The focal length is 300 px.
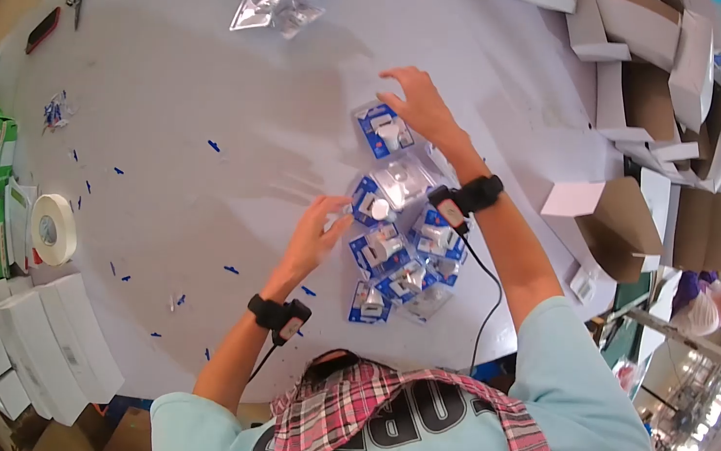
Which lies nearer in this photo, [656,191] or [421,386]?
[421,386]

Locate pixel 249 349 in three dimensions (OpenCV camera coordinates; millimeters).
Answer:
(-141, 155, 338)

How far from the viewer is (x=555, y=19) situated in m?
0.491

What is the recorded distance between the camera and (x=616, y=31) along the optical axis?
1.211ft

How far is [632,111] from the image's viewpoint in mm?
440

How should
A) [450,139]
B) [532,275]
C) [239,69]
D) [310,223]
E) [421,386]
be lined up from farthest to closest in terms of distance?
[239,69] > [310,223] > [450,139] > [532,275] > [421,386]

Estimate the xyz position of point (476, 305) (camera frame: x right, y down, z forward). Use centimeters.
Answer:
(23.3, 16.4, 56.2)

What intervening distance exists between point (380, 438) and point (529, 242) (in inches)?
10.72

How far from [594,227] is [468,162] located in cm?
43.7

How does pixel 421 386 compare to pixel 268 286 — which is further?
pixel 268 286

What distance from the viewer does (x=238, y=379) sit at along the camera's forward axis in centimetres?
32.1

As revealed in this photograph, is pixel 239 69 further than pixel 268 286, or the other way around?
pixel 239 69

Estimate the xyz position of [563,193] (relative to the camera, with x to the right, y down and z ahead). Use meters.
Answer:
(0.466, -0.074, 0.575)

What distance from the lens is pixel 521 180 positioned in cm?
55.4

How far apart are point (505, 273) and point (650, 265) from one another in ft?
2.344

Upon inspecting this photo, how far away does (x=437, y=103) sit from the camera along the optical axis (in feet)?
1.205

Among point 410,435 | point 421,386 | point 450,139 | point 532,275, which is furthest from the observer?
point 450,139

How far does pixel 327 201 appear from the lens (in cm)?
42.5

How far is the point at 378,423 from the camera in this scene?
229 mm

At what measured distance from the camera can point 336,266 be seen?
0.526m

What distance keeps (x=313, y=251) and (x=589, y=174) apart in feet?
2.225

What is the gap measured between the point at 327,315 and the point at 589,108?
0.792m

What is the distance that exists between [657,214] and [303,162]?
98.8cm
